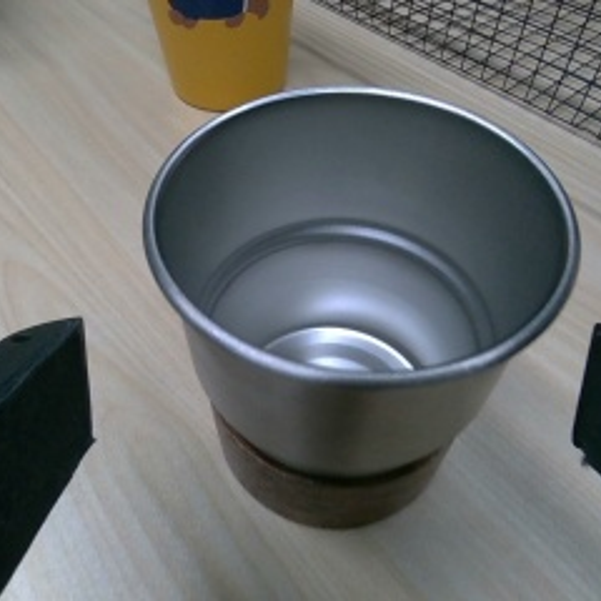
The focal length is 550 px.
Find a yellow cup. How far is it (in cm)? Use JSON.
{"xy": [224, 36], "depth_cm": 23.4}
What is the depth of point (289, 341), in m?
0.168
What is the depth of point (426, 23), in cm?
30.7
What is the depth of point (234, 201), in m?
0.131
